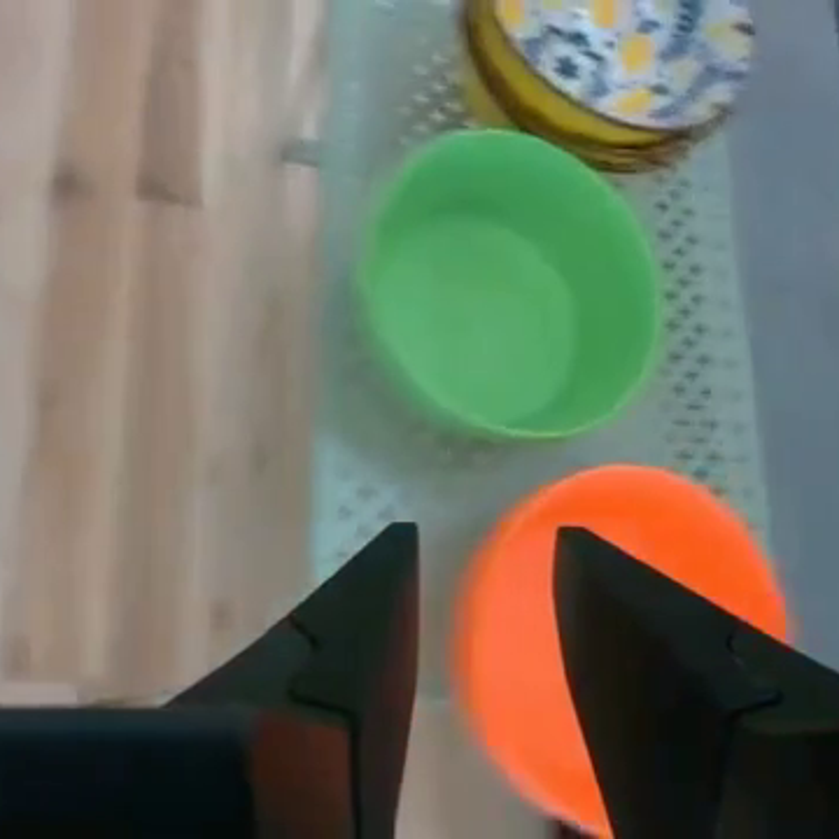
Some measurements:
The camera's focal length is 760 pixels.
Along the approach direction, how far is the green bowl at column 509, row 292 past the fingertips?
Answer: 22.4 cm
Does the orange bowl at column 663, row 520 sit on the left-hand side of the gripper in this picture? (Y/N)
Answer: N
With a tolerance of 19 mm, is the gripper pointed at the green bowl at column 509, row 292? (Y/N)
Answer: N
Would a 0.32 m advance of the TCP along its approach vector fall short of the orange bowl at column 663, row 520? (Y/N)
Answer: N
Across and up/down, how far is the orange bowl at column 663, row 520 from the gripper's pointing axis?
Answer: right by 8.2 cm, down by 7.6 cm
